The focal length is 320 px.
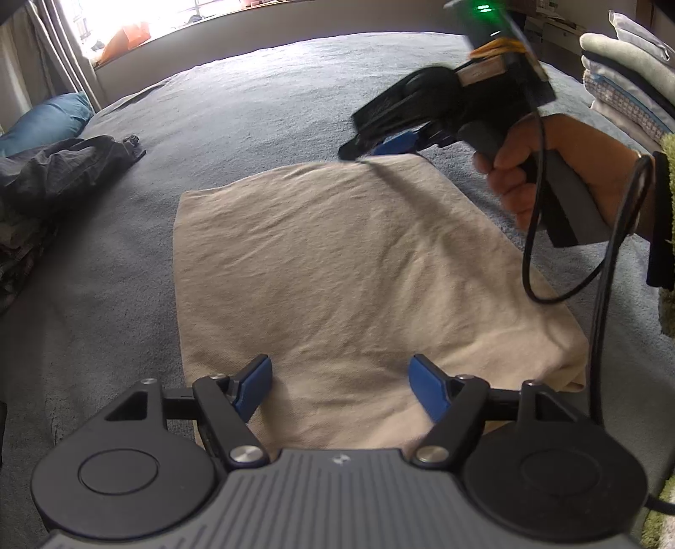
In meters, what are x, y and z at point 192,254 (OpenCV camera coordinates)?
(-0.100, -0.024, 0.193)

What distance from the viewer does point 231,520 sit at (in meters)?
0.041

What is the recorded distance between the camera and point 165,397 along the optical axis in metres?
0.085

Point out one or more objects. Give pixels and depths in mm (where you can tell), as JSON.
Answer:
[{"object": "dark crumpled garment", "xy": [63, 164]}, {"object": "grey fleece blanket", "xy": [261, 105], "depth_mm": 398}, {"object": "blue pillow", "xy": [46, 120]}, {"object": "beige garment", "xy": [337, 262], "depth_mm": 190}]

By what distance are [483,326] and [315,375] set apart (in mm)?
98

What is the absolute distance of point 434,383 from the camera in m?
0.116

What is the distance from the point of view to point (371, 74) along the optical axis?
17.82 inches

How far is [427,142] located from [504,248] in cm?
10.8

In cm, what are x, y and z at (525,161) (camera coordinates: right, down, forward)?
(11.6, -8.2, 16.2)

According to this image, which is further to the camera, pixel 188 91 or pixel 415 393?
pixel 188 91

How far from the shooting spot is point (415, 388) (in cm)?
13.8

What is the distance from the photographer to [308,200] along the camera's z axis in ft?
0.716

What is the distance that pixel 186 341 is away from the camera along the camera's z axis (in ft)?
0.525

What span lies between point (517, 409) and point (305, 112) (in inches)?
16.07

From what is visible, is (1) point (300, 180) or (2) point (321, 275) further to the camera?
(1) point (300, 180)

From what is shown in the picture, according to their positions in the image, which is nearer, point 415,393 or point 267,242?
point 415,393

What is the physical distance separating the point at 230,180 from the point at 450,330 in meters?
0.250

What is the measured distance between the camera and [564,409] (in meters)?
0.071
